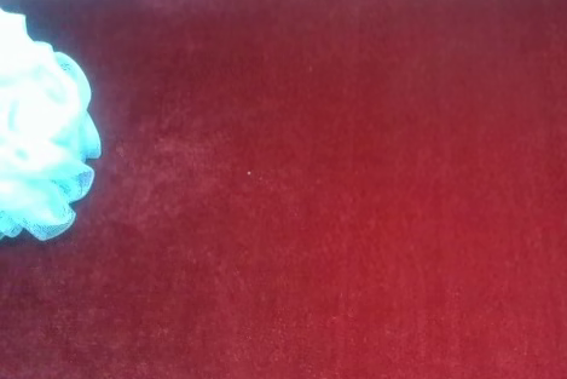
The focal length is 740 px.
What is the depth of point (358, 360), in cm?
39.8
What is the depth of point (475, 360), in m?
0.394
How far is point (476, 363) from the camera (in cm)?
39.3
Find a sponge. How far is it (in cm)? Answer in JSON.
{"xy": [38, 144], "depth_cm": 41.3}
